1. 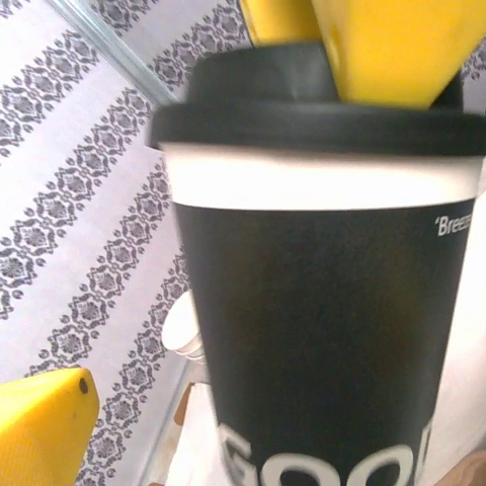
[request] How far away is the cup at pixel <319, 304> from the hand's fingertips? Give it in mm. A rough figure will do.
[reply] 26 millimetres
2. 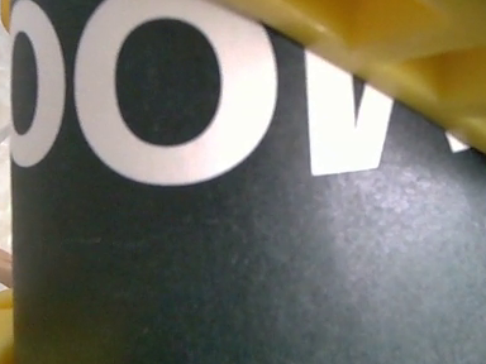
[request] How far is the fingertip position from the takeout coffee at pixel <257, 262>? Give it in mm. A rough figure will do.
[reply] 52 millimetres
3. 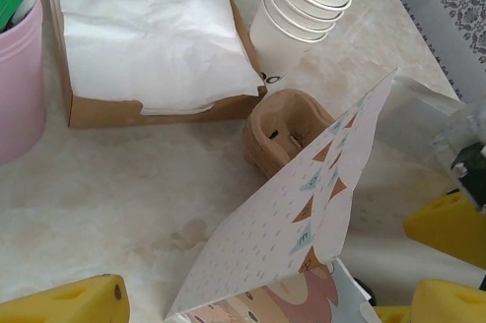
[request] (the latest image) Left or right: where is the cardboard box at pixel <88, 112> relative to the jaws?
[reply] left
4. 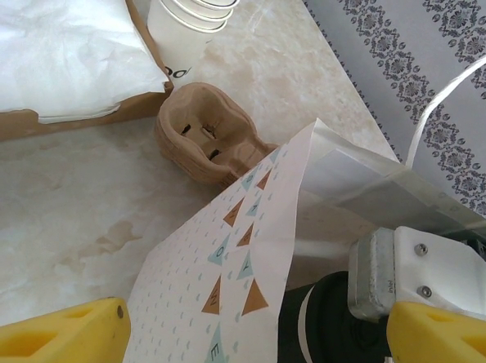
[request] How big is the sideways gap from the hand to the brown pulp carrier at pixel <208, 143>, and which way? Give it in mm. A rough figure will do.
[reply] left: 62 millimetres
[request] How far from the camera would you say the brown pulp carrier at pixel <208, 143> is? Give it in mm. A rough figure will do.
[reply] 401 millimetres
